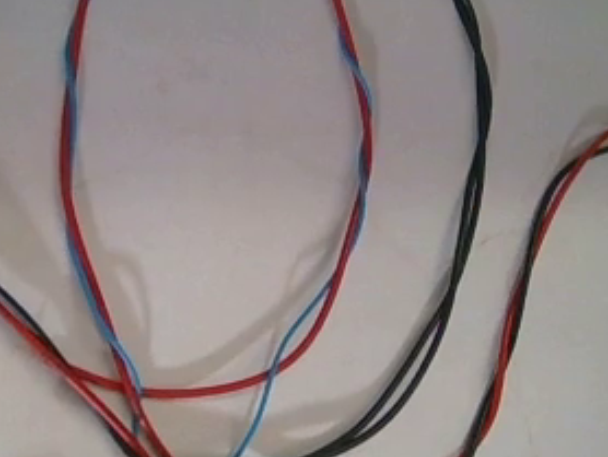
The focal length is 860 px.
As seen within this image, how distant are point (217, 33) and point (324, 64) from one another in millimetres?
48

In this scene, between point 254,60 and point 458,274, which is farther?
point 458,274

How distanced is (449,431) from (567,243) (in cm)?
10.7

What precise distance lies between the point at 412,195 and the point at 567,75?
11.1 centimetres

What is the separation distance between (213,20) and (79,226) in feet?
0.305

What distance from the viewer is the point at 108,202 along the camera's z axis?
0.960ft

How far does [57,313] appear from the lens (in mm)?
281

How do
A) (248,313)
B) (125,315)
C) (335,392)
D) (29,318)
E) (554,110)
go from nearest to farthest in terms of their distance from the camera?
(29,318) < (125,315) < (248,313) < (335,392) < (554,110)

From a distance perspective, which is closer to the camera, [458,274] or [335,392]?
[335,392]

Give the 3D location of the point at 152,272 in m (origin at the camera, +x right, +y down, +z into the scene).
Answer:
(-0.054, 0.015, 0.301)

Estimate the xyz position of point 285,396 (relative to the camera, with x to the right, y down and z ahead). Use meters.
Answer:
(-0.008, 0.064, 0.331)

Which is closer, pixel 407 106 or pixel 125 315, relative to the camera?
pixel 125 315

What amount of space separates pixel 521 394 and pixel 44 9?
0.859 feet

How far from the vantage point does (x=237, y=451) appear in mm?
317

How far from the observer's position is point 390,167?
1.185 feet

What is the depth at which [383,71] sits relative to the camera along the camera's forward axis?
0.361m

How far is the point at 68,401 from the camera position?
0.283m

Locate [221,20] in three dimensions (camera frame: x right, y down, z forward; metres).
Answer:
(-0.031, -0.078, 0.319)

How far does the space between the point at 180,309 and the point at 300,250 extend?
56 mm

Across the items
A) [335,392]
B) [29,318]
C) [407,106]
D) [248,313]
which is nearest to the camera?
[29,318]

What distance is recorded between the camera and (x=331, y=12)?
347 millimetres

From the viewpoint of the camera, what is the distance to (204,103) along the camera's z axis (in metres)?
0.314

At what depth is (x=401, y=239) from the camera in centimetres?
36.3
